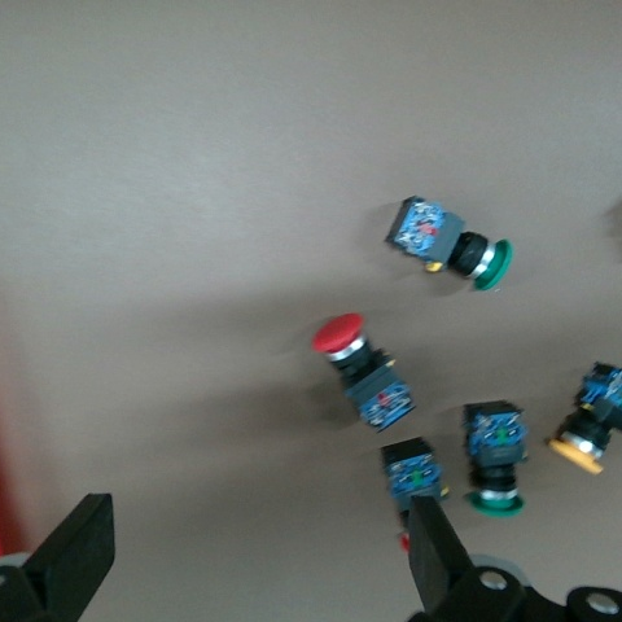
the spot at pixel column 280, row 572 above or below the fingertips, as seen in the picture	Below
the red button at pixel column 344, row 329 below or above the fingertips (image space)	Above
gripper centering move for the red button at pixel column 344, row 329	Right: 43 mm; up: 39 mm
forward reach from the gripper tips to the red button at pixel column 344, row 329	169 mm
